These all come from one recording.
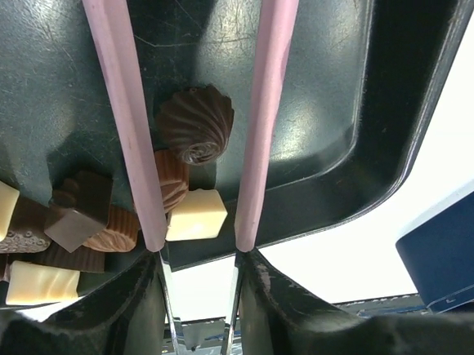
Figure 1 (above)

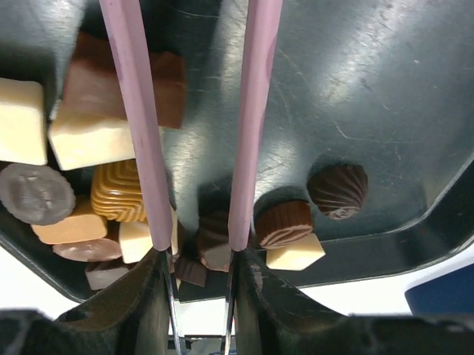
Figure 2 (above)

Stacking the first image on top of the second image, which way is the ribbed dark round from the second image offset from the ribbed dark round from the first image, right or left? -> right
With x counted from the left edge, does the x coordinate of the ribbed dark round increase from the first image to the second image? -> yes
